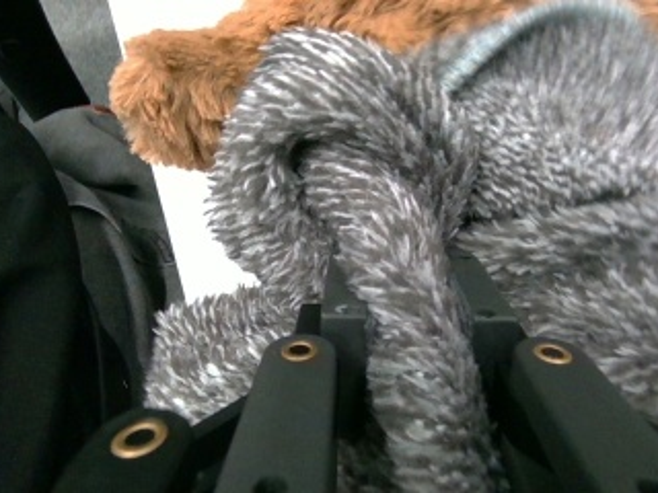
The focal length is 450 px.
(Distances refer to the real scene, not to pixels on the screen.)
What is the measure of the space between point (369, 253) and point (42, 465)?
0.227 m

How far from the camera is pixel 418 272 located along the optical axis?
0.270 ft

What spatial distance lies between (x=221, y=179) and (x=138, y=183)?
27.7 cm

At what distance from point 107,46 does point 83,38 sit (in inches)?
3.39

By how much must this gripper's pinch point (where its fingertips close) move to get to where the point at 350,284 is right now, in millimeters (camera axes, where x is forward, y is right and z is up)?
(-26, -11, -1)

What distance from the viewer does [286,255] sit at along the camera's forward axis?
0.355 ft

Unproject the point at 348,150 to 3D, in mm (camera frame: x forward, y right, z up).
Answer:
(95, 4, 20)

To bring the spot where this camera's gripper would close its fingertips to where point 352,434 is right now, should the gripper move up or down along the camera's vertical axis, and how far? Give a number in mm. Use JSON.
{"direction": "down", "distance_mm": 26}

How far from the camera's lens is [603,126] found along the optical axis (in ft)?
0.381

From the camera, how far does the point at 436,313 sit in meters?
0.078

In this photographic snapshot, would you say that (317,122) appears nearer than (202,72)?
Yes

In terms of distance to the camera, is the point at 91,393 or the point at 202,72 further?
the point at 91,393

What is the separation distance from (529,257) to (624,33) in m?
0.078

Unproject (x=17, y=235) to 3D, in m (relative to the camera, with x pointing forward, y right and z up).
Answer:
(0.251, -0.169, 0.006)

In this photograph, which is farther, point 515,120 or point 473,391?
point 515,120

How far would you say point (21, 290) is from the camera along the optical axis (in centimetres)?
24.1

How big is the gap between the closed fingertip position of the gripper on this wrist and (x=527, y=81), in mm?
69

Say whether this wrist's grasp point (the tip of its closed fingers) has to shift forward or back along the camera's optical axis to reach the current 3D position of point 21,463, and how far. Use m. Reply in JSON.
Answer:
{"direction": "forward", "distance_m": 0.108}

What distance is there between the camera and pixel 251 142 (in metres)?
0.097

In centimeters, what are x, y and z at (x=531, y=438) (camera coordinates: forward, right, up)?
(6.3, 2.9, -2.8)

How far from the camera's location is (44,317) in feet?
0.792

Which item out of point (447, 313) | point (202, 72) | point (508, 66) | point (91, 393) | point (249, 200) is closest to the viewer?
point (447, 313)

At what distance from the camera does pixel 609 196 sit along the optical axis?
10.8cm

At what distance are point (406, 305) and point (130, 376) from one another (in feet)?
0.831

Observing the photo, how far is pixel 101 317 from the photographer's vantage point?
0.902 ft

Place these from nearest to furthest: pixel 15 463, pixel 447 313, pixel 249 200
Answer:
pixel 447 313 → pixel 249 200 → pixel 15 463
